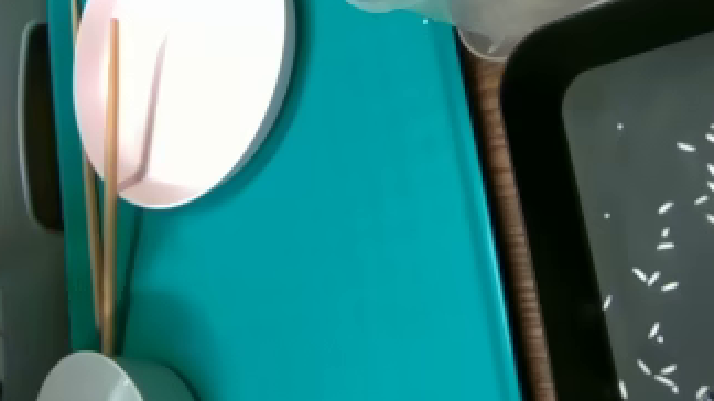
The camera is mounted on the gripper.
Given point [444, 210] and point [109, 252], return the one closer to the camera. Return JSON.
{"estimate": "point [444, 210]"}
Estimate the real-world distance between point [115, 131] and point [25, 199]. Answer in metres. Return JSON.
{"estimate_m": 0.091}
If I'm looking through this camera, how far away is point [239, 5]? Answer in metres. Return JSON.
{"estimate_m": 0.404}
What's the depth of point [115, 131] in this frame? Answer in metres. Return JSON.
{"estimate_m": 0.441}
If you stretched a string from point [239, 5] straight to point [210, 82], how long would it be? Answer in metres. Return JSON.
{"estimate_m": 0.048}
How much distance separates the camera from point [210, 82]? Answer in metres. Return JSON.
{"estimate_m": 0.414}
